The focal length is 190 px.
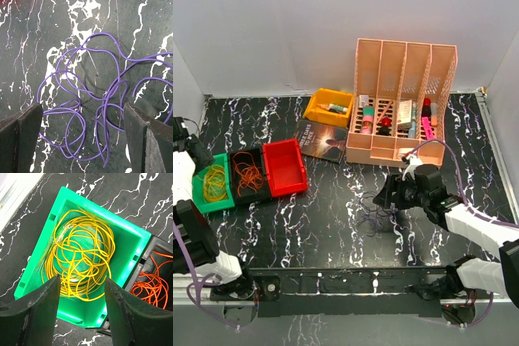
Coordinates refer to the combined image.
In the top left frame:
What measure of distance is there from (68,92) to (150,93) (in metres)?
0.100

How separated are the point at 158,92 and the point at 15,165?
0.436 ft

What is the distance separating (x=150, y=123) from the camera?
0.098 m

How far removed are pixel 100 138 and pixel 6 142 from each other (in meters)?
0.138

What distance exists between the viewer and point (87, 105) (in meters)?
0.217

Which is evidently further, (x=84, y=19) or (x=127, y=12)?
(x=84, y=19)

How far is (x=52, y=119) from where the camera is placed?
0.818ft

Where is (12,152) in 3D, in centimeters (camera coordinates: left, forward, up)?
(3.7, 9.3, -3.3)

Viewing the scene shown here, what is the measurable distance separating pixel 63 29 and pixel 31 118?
14.0 cm

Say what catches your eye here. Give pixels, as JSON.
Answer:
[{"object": "purple cable", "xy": [115, 96]}]

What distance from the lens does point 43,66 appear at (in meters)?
0.253

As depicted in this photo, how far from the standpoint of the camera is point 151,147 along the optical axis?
0.272 feet

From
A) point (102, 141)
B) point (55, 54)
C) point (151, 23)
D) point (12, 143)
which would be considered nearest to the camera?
point (12, 143)

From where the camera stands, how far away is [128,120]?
13.2cm

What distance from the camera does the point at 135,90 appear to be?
18.2 cm

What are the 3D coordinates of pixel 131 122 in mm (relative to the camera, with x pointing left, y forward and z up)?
(-30, 122, -23)

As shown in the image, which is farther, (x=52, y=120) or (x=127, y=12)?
(x=52, y=120)

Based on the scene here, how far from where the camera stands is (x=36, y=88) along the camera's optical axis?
26.3cm
